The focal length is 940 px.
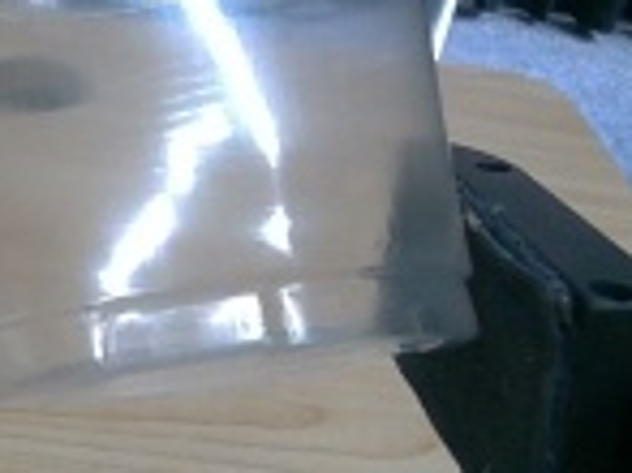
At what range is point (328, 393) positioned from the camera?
0.273 metres

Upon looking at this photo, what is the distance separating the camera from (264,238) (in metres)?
0.078

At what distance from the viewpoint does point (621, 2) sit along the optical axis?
223.4 cm

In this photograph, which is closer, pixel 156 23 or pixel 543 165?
pixel 156 23

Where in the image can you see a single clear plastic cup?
[139, 19]

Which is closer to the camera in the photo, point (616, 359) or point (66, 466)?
point (616, 359)

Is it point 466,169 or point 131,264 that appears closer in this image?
point 131,264

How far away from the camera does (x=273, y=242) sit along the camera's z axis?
7.8 centimetres

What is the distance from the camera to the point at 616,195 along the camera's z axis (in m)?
0.405

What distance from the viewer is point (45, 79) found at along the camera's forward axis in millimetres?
74

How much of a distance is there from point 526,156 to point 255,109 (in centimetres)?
35.2

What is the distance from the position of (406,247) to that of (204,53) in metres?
0.024

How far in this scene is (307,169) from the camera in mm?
79

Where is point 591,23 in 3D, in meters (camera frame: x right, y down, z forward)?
(0.595, -0.481, 2.269)

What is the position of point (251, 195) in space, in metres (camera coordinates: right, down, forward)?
(-0.005, -0.003, 0.077)

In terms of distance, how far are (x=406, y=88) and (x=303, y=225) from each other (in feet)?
0.054

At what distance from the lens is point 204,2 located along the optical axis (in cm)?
7.6

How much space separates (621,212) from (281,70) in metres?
0.337
